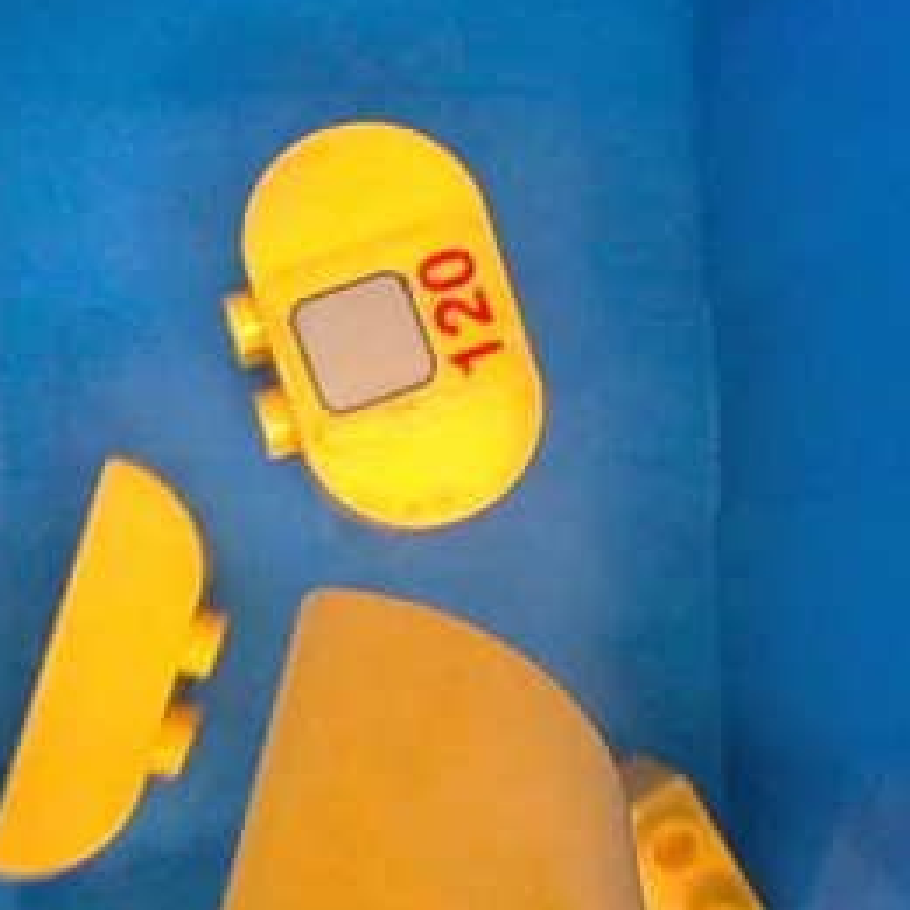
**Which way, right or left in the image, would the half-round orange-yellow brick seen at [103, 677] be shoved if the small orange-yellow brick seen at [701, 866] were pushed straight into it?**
left

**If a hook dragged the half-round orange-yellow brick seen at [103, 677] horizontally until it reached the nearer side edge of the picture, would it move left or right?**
left

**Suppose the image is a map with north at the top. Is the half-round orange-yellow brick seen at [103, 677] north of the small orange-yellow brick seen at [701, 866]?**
yes

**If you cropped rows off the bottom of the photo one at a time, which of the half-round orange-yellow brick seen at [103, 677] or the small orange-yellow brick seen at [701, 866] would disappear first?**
the small orange-yellow brick

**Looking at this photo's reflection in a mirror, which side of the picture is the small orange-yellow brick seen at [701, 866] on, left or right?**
left

